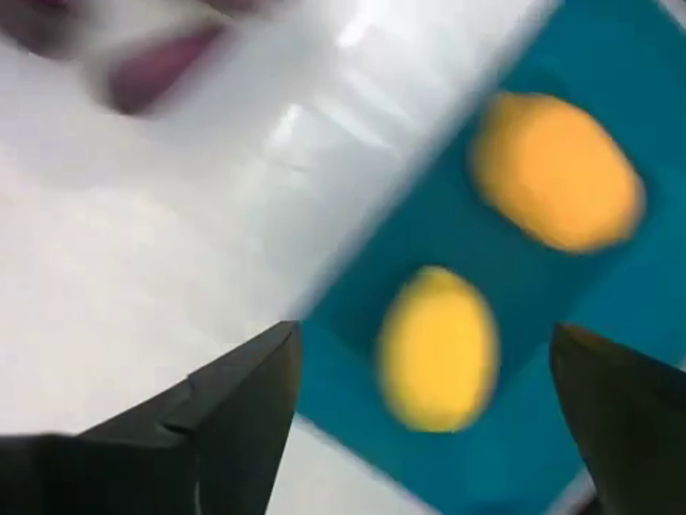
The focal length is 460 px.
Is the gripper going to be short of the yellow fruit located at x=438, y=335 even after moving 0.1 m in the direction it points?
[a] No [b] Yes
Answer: [a] No
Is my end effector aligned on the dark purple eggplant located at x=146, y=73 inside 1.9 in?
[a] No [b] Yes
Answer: [a] No
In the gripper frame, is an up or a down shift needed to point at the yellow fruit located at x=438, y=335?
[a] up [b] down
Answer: [b] down
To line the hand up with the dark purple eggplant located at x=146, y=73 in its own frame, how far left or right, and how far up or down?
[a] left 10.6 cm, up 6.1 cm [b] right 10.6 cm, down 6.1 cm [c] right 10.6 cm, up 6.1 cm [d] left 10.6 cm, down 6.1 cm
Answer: [a] left 10.6 cm, up 6.1 cm
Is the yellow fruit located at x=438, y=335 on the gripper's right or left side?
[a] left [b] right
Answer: [b] right
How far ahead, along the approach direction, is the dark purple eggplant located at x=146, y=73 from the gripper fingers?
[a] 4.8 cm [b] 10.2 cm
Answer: [b] 10.2 cm
